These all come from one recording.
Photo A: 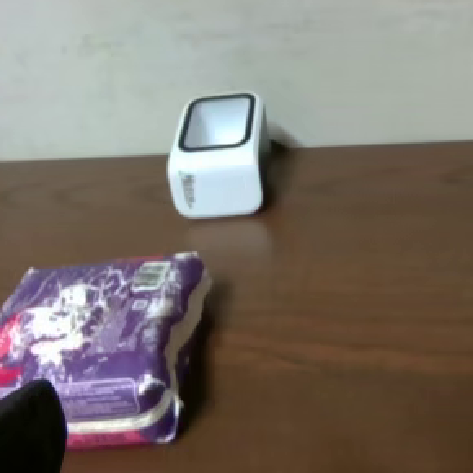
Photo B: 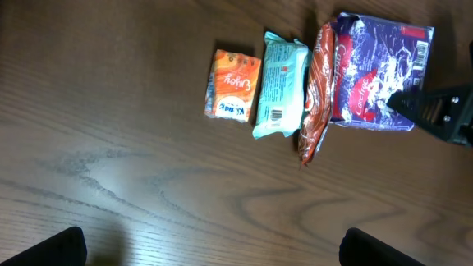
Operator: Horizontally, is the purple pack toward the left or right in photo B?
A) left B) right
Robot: B)
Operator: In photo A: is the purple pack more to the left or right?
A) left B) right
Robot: A)
